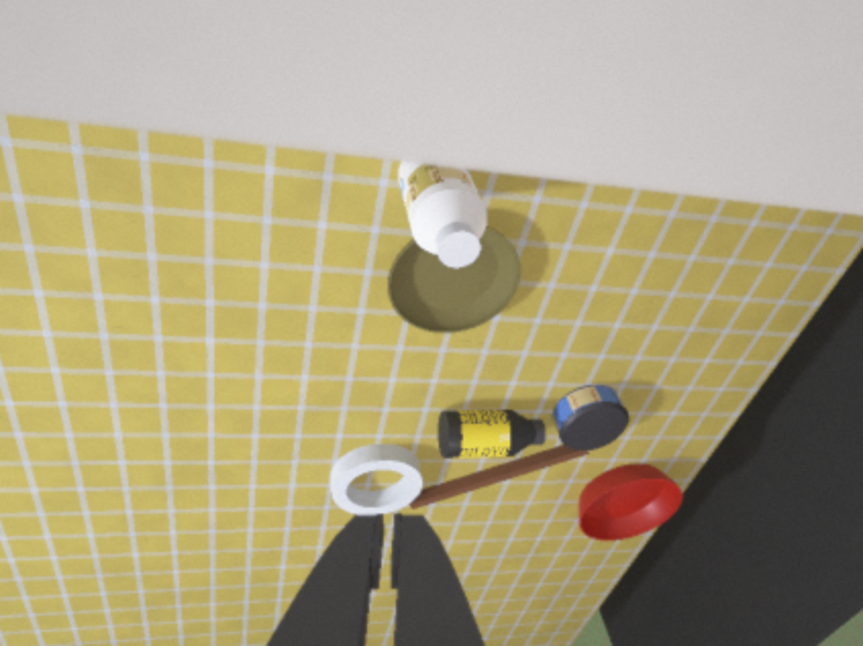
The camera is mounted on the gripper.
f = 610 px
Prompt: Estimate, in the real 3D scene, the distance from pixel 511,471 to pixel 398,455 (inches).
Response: 6.1

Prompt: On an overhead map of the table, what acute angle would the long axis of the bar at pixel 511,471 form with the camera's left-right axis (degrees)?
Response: 16

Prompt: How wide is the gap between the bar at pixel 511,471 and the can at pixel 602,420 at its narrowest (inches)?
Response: 0.7

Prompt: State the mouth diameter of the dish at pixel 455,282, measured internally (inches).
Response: 4.8

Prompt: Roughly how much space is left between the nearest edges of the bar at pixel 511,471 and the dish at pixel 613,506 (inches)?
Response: 2.7

